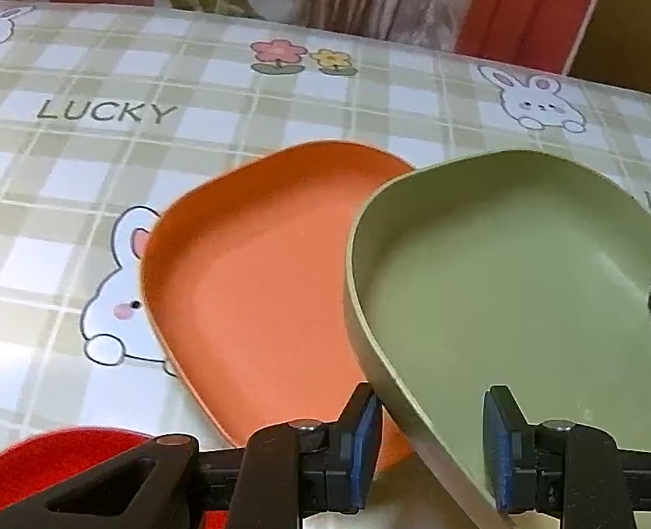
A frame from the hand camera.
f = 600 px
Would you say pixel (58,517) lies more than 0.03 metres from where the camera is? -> Yes
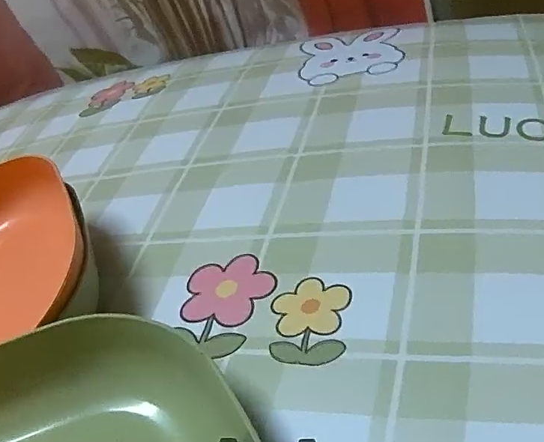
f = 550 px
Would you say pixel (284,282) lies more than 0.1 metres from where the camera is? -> Yes
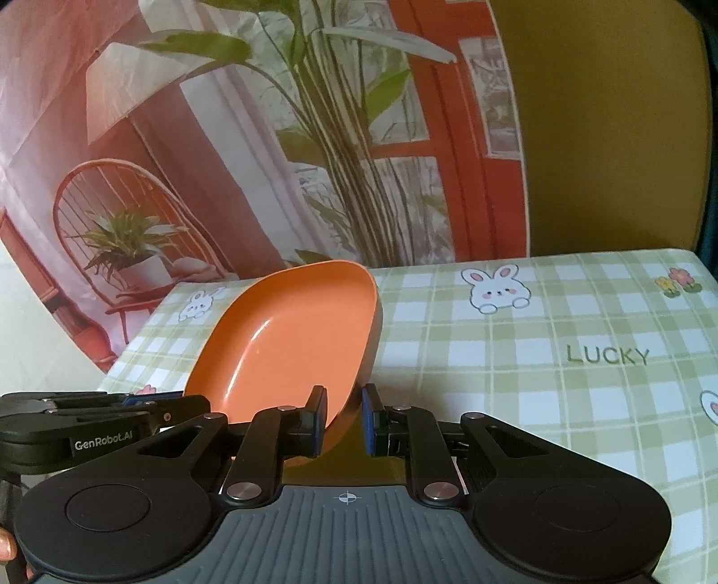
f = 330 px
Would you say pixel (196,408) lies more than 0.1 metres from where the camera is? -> Yes
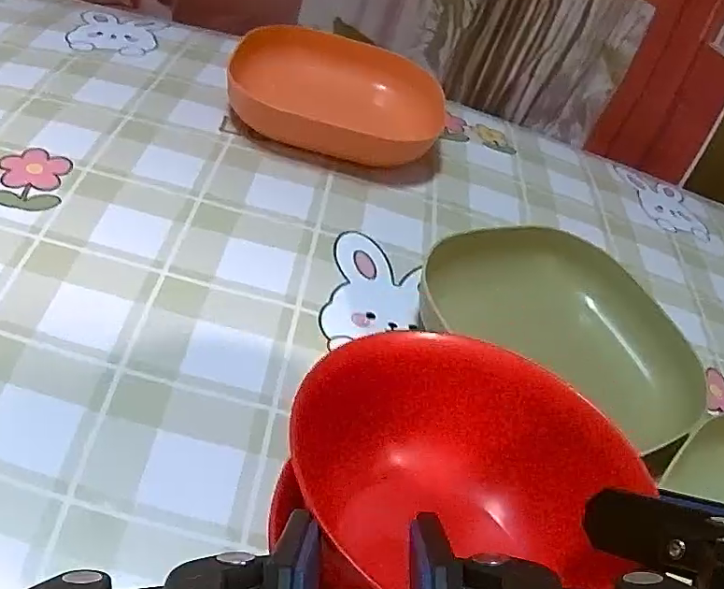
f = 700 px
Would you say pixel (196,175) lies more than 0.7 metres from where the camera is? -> No
